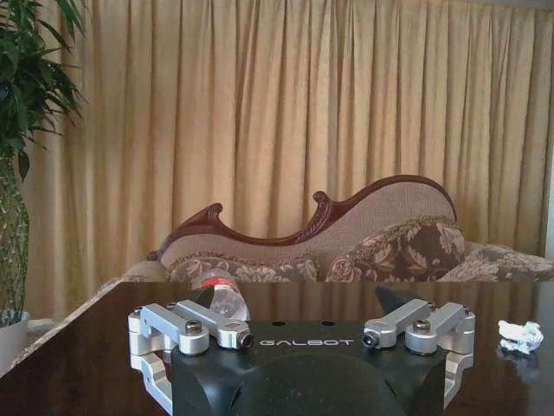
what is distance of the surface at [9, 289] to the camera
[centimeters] 156.0 cm
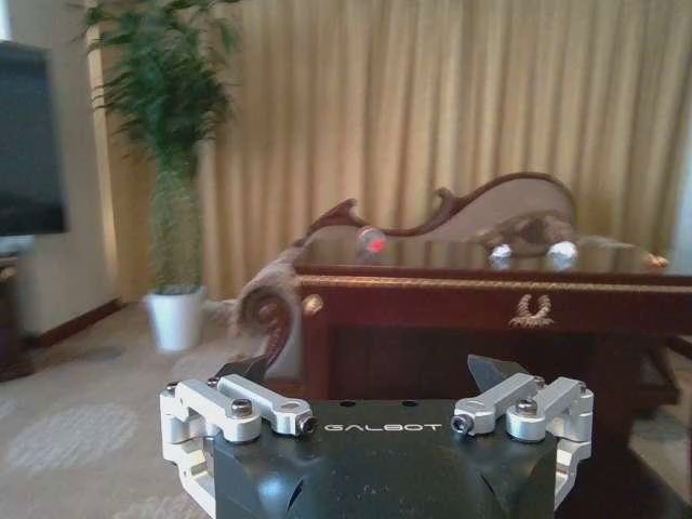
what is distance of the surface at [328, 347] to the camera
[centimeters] 108.9 cm
